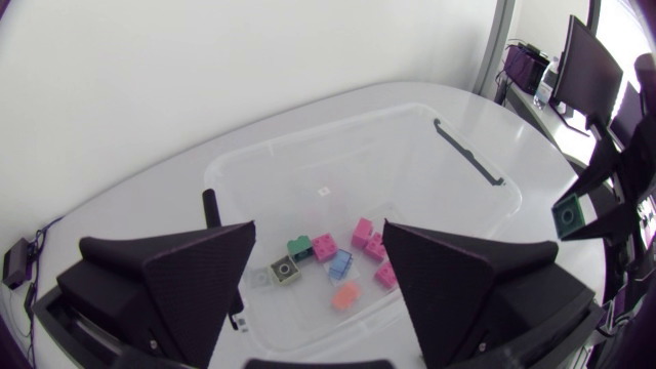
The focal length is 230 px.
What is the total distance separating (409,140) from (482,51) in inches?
50.82

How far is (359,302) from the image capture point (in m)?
0.271

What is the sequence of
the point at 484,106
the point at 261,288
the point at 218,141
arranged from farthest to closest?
the point at 484,106, the point at 218,141, the point at 261,288

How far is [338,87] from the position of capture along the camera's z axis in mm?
644

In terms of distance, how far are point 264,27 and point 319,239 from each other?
0.425 meters

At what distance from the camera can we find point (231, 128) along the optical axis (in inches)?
21.10

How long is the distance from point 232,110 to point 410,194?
42.2 centimetres

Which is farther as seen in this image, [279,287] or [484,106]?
[484,106]

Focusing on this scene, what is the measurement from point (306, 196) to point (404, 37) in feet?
2.165

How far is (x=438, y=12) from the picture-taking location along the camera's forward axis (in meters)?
0.641

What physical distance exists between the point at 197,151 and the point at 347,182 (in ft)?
1.211

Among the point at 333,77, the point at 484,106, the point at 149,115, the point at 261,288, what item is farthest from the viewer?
the point at 484,106

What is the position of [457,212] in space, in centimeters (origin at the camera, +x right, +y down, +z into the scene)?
(19.5, 6.4, 27.9)

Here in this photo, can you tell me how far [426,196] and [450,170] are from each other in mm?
70

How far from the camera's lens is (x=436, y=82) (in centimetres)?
92.6

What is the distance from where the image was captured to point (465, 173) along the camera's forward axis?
0.813 ft

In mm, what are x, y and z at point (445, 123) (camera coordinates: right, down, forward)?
(162, -56, 262)

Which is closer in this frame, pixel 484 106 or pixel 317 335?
pixel 317 335

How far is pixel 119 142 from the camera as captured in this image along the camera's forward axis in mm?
370

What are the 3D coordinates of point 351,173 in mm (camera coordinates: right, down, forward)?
(42, 8, 294)

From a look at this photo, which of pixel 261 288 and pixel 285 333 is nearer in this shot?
pixel 285 333

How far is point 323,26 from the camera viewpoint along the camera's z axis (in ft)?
1.593

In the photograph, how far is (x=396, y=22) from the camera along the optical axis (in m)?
0.585
